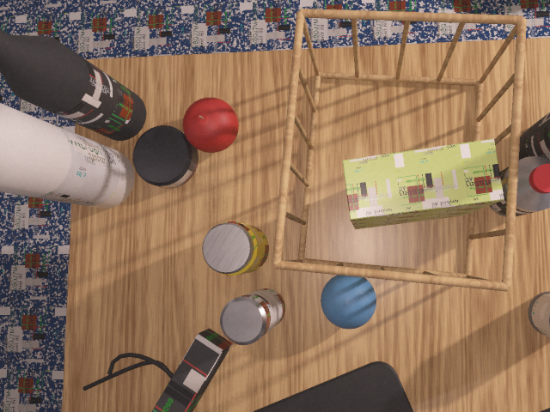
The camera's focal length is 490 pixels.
the ball located at <348, 301> depth (from camera) - 588 millimeters
the spot at pixel <250, 283> vs the box located at <422, 184> nearer - the box located at <422, 184>
measured depth of the can located at <252, 316> - 545 millimeters
the spot at pixel <113, 140> camera range - 743 millimeters
the spot at pixel <400, 185> z-depth - 461 millimeters
relative depth the spot at pixel <328, 375> wrt the spot at pixel <438, 190> - 199 millimeters
